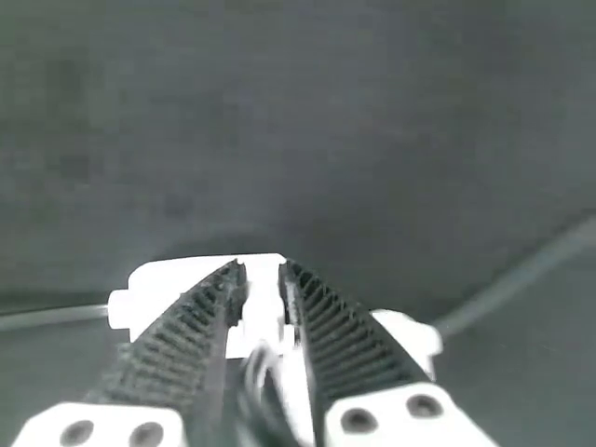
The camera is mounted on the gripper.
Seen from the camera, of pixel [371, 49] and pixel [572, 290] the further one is pixel [572, 290].
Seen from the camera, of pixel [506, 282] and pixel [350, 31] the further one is pixel [506, 282].
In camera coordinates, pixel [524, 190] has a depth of seventeen centimetres.
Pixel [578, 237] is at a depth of eighteen centimetres.
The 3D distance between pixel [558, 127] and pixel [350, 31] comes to nine centimetres.
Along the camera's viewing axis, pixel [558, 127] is seventeen centimetres out.
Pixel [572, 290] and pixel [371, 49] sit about thirteen centimetres from each other.
